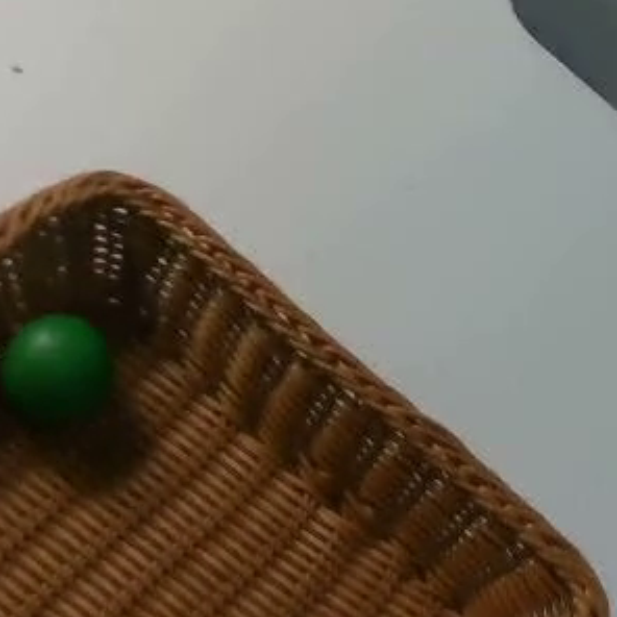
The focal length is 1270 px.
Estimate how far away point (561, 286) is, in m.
0.655
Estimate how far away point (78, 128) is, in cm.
60.9
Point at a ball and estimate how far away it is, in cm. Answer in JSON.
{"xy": [57, 365], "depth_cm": 50.4}
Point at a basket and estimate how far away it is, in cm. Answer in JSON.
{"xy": [365, 401], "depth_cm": 51.8}
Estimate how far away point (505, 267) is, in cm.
64.9
